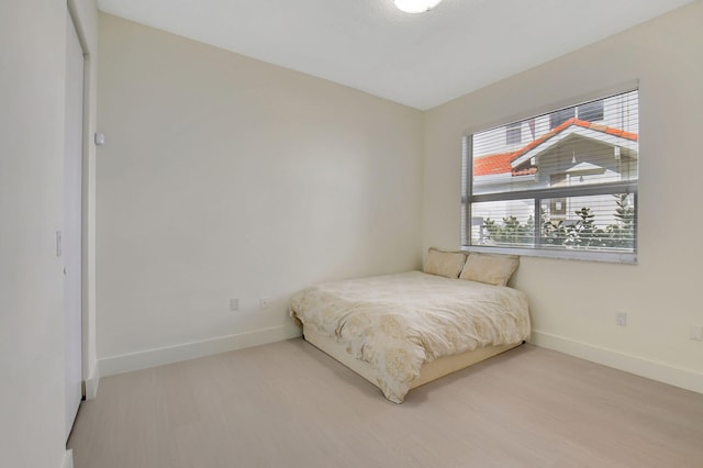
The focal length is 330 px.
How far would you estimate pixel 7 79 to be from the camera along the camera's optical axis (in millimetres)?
879

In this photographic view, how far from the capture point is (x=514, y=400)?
2.14 meters

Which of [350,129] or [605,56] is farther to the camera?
[350,129]

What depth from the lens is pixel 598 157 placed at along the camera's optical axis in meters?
2.84

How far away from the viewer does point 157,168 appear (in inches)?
102

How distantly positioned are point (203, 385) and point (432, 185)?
3355mm

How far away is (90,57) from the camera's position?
2.15 meters

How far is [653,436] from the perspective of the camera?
69.4 inches

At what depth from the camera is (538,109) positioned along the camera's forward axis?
316cm

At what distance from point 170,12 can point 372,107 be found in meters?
2.18

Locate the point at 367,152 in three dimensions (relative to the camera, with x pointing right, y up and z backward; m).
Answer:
(0.19, 0.97, -3.86)

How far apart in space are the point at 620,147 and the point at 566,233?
82cm

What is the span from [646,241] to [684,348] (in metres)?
0.80

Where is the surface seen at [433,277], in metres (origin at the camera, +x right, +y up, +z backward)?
(0.96, -0.51, -3.80)

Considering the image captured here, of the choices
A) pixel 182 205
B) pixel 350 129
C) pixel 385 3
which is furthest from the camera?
pixel 350 129

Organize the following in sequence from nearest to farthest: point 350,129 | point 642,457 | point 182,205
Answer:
point 642,457 → point 182,205 → point 350,129

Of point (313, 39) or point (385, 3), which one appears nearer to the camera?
point (385, 3)

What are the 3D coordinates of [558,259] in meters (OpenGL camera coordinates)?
(1.93, -0.24, -3.02)

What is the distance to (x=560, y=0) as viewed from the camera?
2.24 meters

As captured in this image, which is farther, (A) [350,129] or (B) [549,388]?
(A) [350,129]

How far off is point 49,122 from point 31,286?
63cm

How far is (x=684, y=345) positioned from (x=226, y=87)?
4.12 m

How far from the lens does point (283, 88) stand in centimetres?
320
